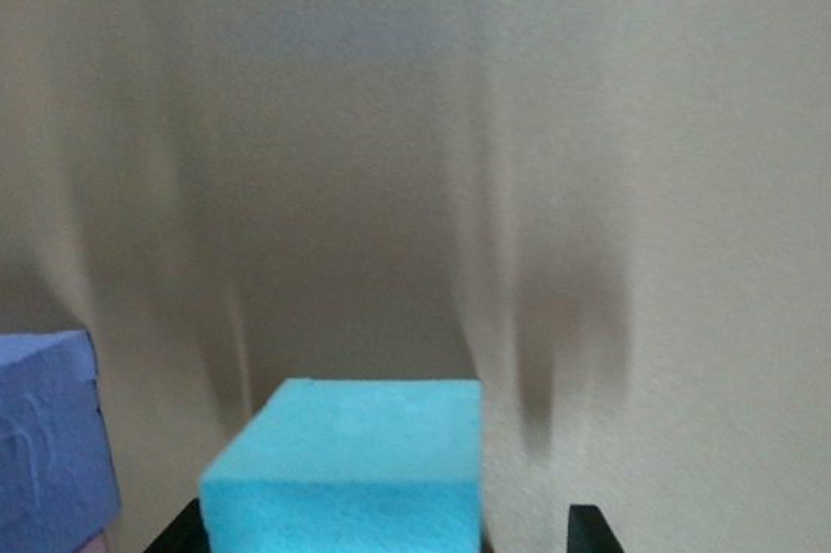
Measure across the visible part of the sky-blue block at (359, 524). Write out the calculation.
Physical size ≈ 5.5 cm
Edges: (204, 524), (479, 524)
Size in pixels = 479 - 204 = 275 px
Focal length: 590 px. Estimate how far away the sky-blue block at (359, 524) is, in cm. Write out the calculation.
Depth = focal length * physical size / size in pixels = 590 * 5.5 / 275 = 11.8 cm
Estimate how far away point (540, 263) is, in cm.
16.6
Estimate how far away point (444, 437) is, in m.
0.13
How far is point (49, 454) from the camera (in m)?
0.16
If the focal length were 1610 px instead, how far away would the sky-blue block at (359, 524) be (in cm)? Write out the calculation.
Depth = focal length * physical size / size in pixels = 1610 * 5.5 / 275 = 32.2 cm
